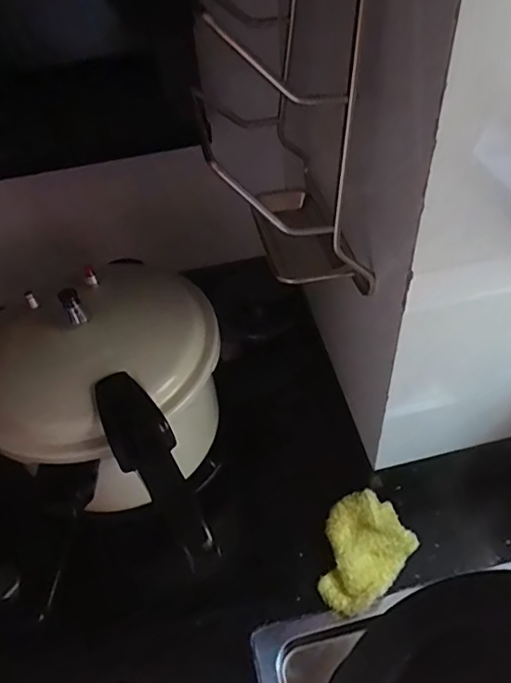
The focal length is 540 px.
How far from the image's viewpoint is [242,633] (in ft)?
1.97

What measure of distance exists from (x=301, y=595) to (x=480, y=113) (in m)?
0.53

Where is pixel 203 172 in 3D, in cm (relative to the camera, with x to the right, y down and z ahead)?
(-7.3, -24.0, 76.5)

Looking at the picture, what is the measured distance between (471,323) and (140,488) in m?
0.39

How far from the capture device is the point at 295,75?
54.8cm

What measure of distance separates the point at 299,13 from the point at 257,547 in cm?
57.7

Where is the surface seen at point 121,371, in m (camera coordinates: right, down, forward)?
(-0.129, 0.029, 0.516)

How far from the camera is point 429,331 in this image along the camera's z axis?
1.539 feet

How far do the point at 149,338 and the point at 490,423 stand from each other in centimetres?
39.1

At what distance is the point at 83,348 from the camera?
1.752 ft

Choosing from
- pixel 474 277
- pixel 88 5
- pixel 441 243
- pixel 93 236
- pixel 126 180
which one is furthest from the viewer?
pixel 93 236

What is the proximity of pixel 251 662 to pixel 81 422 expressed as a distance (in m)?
0.33

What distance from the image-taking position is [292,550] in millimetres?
648

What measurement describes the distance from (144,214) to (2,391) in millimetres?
394

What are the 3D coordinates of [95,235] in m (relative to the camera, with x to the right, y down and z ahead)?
(-0.254, -0.167, 0.855)

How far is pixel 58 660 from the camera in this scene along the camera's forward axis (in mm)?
572

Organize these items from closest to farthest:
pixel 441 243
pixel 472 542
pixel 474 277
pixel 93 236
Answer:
pixel 441 243, pixel 474 277, pixel 472 542, pixel 93 236

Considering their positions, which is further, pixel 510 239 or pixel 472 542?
pixel 472 542

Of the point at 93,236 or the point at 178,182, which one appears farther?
the point at 93,236

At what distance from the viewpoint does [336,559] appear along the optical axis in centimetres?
62.4

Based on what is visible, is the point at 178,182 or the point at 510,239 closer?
the point at 510,239

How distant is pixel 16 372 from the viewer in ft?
1.78

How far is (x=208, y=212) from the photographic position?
85.5 centimetres
